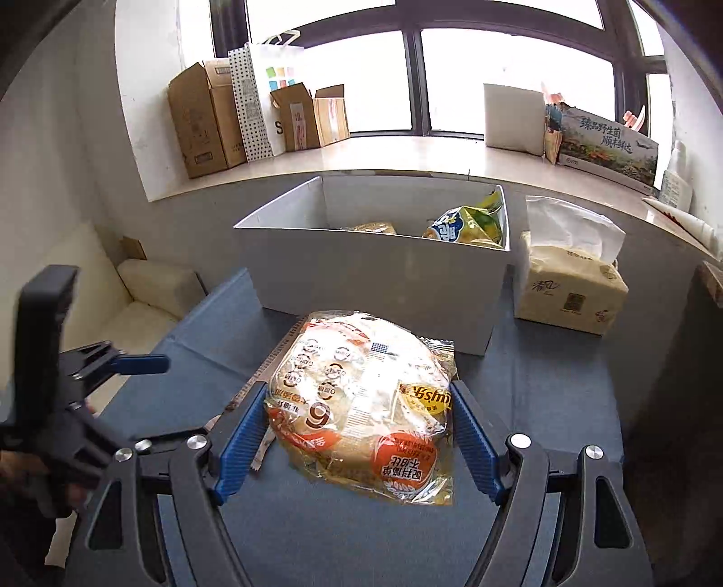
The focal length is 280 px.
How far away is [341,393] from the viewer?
99 mm

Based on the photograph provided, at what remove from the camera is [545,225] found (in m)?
0.25

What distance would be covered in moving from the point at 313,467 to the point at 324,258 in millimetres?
204

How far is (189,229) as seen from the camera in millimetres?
658

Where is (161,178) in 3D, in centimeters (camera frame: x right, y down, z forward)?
(-65.3, -45.1, 68.4)

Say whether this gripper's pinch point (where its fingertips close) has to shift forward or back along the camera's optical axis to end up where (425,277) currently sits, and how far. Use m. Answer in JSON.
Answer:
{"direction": "forward", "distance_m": 0.101}

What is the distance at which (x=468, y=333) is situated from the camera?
0.820 ft

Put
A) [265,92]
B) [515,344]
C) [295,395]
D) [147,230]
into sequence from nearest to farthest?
1. [295,395]
2. [515,344]
3. [265,92]
4. [147,230]

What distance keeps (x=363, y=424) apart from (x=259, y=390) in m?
0.04

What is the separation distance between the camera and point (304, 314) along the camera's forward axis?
33.5 cm

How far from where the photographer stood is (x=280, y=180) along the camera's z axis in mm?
457

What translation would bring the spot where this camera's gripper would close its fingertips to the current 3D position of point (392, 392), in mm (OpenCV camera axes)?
(13, -6, -27)

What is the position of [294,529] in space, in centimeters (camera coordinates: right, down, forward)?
(-4.6, 16.3, 15.9)

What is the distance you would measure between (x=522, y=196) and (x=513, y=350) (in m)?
0.22

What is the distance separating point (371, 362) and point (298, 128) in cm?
81.6

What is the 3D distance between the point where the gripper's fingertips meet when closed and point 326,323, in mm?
35

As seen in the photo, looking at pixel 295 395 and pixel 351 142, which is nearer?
pixel 295 395

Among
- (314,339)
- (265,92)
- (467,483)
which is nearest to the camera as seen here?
(314,339)

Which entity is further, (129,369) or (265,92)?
(265,92)

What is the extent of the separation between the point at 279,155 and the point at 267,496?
0.82 m

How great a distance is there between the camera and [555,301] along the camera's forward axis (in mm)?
251

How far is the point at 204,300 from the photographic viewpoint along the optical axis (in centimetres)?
40.2

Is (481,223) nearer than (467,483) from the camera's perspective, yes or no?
No

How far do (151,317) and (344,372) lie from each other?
1072mm

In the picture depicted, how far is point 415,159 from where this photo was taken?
428 mm

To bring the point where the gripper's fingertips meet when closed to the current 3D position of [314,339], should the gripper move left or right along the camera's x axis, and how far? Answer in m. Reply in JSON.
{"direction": "left", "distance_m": 0.019}

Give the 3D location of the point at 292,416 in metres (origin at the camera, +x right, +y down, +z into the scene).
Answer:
(-0.023, 0.037, 0.093)
